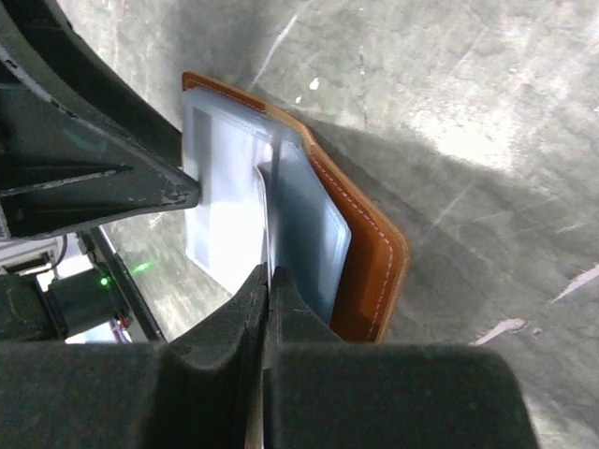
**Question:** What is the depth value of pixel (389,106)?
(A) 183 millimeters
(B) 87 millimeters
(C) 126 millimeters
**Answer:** C

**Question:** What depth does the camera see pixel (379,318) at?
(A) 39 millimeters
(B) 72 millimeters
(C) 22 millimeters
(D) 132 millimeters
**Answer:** D

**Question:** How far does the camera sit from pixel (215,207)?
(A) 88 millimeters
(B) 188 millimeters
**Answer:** B

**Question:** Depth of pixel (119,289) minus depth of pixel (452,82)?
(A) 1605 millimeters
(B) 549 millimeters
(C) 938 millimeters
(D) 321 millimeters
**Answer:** D

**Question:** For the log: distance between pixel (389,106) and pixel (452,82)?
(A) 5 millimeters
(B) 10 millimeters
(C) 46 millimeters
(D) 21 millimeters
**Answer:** D

